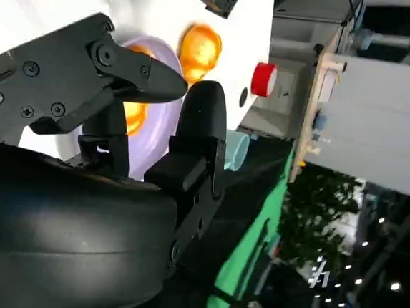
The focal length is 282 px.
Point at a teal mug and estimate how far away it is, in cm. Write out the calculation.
Location: (235, 152)
Edge pixels: (235, 171), (238, 131)
Apparent size = sqrt((238 - 235)^2 + (171 - 131)^2) = 40 px
Physical size ≈ 8.0 cm
Distance = focal length * physical size / apparent size = 282 * 8.0 / 40 = 56.4 cm
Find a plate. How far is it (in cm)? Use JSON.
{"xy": [155, 117], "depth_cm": 41.2}
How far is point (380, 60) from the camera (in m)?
1.827
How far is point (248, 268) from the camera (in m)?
1.106
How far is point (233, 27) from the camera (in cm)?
56.7
